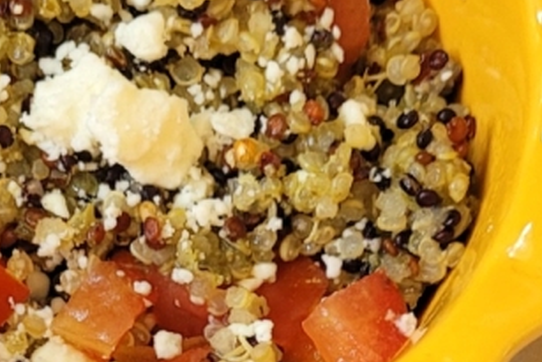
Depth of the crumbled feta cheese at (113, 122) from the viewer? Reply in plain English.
That's 253 mm.
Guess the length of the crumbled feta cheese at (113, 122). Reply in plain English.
It measures roughly 22 mm.
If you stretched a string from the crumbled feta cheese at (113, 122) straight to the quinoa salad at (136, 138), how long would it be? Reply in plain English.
They're about 4 mm apart.
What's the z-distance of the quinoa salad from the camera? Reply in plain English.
Maybe 254 mm.
